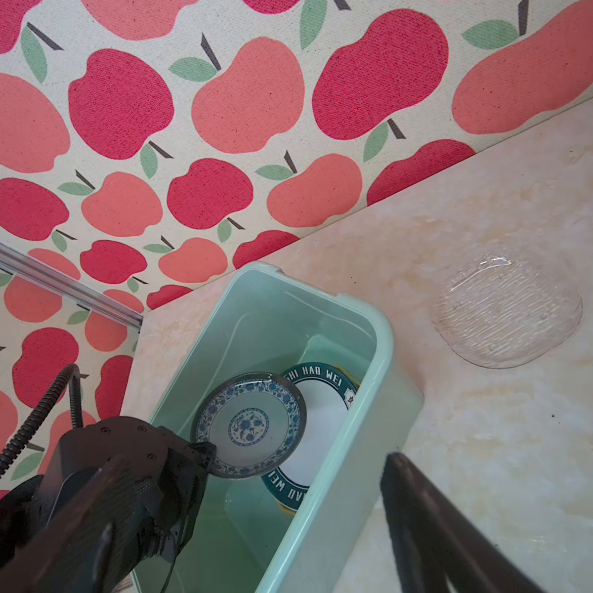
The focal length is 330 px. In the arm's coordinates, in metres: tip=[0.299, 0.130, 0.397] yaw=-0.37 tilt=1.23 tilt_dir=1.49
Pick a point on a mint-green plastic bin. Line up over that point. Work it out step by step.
Mint-green plastic bin: pixel (278, 324)
Going straight down, the gripper lands at: (492, 531)
Offset right in the image ≈ -0.184 m
Offset up in the image ≈ 0.258 m
Image right, in the arm's axes = (cos(yaw), sin(yaw)) = (cos(-0.37), sin(-0.37)) = (0.932, -0.362)
Image up, in the arm's axes = (-sin(yaw), cos(yaw)) = (0.362, 0.932)
Move = offset right * image right + offset up * image up = -0.184 * (0.932, -0.362) + 0.258 * (0.362, 0.932) = (-0.078, 0.307) m
Goal = tip + move = (0.299, 0.130) + (-0.078, 0.307) = (0.221, 0.437) m
Length of the move = sqrt((-0.078)^2 + 0.307^2) = 0.317 m
Lined up before moving (within 0.02 m)? 0.317 >= 0.02, so no
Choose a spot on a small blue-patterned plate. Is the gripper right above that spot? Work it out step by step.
Small blue-patterned plate: pixel (252, 412)
Going straight down, the gripper lands at: (492, 531)
Offset right in the image ≈ -0.217 m
Offset up in the image ≈ 0.129 m
Image right, in the arm's axes = (cos(yaw), sin(yaw)) = (cos(-0.37), sin(-0.37)) = (0.932, -0.362)
Image up, in the arm's axes = (-sin(yaw), cos(yaw)) = (0.362, 0.932)
Move = offset right * image right + offset up * image up = -0.217 * (0.932, -0.362) + 0.129 * (0.362, 0.932) = (-0.156, 0.199) m
Goal = tip + move = (0.299, 0.130) + (-0.156, 0.199) = (0.143, 0.329) m
Length of the move = sqrt((-0.156)^2 + 0.199^2) = 0.253 m
Lined up (within 0.02 m)? 0.253 >= 0.02, so no
